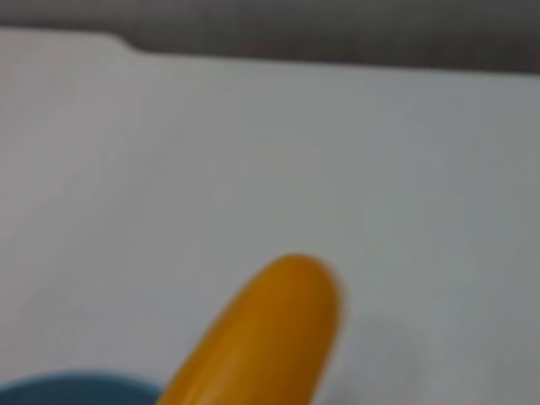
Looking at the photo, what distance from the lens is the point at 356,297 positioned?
1.239ft

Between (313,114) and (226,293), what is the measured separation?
0.518ft

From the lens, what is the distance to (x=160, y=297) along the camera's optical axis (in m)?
0.391

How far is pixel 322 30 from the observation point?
55.5cm

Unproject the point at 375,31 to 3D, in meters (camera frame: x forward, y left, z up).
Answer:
(0.541, -0.073, 0.119)

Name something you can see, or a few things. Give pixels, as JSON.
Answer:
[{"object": "banana", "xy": [240, 390]}]

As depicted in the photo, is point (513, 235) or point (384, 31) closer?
point (513, 235)

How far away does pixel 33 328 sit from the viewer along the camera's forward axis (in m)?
0.386

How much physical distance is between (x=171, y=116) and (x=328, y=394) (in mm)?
243

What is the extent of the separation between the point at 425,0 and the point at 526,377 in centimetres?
27.2

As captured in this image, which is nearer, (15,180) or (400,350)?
(400,350)

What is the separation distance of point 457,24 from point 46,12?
32.3 centimetres

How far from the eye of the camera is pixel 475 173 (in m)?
0.434

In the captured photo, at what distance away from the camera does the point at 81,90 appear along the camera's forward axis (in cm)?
55.4

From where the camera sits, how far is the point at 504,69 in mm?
528

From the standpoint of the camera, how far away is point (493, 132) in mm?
459

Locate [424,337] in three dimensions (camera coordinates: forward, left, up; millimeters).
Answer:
(355, -70, -62)
